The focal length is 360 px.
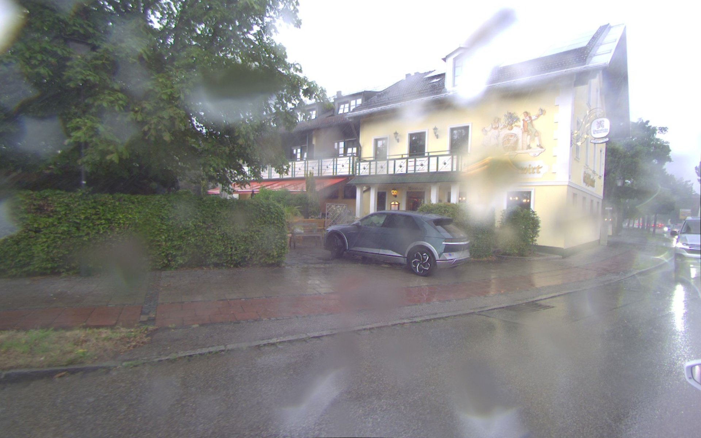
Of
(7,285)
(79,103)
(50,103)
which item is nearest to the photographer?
(7,285)

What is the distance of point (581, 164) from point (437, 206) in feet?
31.4

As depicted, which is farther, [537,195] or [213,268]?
[537,195]

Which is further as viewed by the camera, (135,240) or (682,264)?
(682,264)

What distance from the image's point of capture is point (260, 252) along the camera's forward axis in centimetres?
899

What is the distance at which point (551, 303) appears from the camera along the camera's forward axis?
46.9 ft

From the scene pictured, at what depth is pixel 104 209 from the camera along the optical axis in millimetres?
7249

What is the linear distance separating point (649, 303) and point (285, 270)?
7.54 meters

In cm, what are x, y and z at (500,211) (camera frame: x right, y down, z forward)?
(560, -37, 1364)

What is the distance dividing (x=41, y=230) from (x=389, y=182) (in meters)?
15.0

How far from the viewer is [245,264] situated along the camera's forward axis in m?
8.87

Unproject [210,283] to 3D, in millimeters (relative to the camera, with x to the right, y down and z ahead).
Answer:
(-3241, 1339, 8168)

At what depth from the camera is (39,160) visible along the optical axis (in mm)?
6819

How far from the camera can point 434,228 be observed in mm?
9272

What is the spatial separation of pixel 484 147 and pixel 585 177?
6304mm

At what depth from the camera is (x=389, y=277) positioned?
8596mm

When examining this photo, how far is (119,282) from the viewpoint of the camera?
6.90m

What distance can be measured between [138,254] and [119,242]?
42 centimetres

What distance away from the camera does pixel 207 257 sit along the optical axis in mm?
8474

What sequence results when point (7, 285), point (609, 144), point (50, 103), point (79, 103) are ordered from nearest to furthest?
point (7, 285) < point (79, 103) < point (50, 103) < point (609, 144)

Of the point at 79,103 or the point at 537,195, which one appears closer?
the point at 79,103

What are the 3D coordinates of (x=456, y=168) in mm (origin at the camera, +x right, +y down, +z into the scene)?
(4558, -2233, 15790)

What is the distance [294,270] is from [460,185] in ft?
34.9
